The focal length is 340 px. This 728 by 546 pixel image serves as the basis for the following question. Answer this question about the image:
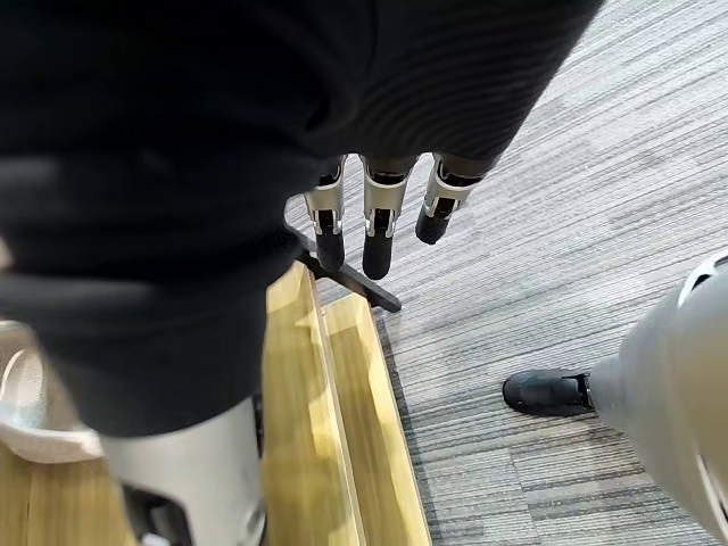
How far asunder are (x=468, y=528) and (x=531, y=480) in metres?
0.117

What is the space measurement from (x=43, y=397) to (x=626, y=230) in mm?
677

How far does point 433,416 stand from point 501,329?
0.177m

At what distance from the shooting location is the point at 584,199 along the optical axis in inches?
20.82

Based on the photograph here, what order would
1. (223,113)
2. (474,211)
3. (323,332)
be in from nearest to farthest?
1. (223,113)
2. (323,332)
3. (474,211)

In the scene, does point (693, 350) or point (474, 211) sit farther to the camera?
point (474, 211)

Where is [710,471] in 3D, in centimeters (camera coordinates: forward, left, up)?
(13.4, -14.6, -7.6)

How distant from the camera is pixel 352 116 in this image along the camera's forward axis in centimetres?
5.8

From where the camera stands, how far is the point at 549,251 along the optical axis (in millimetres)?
532

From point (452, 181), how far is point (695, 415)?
144 millimetres

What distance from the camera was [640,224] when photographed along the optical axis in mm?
486

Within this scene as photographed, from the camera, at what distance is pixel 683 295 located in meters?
0.162

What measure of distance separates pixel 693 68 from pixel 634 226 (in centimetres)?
27.1

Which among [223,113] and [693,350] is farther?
[693,350]

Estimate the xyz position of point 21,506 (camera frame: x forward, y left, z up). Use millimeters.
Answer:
(265, 267, -177)

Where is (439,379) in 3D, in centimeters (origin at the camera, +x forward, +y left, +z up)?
(56.2, -14.1, -15.3)

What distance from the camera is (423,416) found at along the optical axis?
560 mm

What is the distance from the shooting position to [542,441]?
48.0cm

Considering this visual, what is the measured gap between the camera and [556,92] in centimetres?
59.3

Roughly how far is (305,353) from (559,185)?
1.596ft

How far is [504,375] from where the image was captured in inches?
20.44

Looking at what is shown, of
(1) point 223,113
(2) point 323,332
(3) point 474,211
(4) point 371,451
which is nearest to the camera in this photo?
(1) point 223,113

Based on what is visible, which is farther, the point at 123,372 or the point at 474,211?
the point at 474,211
